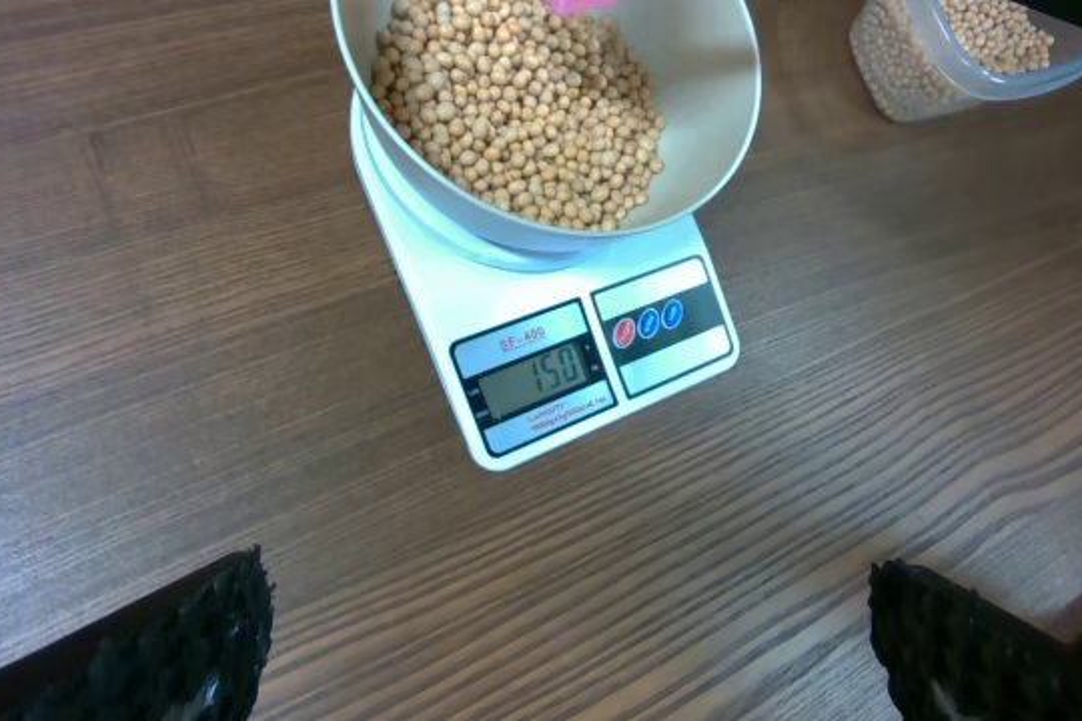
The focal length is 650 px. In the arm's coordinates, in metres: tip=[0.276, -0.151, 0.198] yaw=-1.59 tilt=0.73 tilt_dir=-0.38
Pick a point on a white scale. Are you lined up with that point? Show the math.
White scale: at (570, 333)
Where the gripper would land if it went straight down: (442, 531)
Offset right in the image: about 0.053 m
Offset up in the image: about 0.092 m
Image right, in the arm's axes = (cos(yaw), sin(yaw)) = (cos(-1.59), sin(-1.59)) = (-0.019, -1.000)
Image up, in the arm's axes = (-sin(yaw), cos(yaw)) = (1.000, -0.019)
Move = offset right * image right + offset up * image up = 0.053 * (-0.019, -1.000) + 0.092 * (1.000, -0.019) = (0.091, -0.055) m
Goal = tip + move = (0.276, -0.151) + (0.091, -0.055) = (0.367, -0.206) m
Distance to move = sqrt(0.091^2 + (-0.055)^2) = 0.106 m
Lined up (within 0.02 m)? 0.106 >= 0.02, so no
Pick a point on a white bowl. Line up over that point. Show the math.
White bowl: at (690, 37)
Where the gripper would land if it went straight down: (442, 531)
Offset right in the image: about 0.092 m
Offset up in the image: about 0.221 m
Image right, in the arm's axes = (cos(yaw), sin(yaw)) = (cos(-1.59), sin(-1.59)) = (-0.019, -1.000)
Image up, in the arm's axes = (-sin(yaw), cos(yaw)) = (1.000, -0.019)
Move = offset right * image right + offset up * image up = 0.092 * (-0.019, -1.000) + 0.221 * (1.000, -0.019) = (0.219, -0.096) m
Goal = tip + move = (0.276, -0.151) + (0.219, -0.096) = (0.495, -0.247) m
Distance to move = sqrt(0.219^2 + (-0.096)^2) = 0.239 m
Lined up before moving (within 0.02 m)? 0.239 >= 0.02, so no
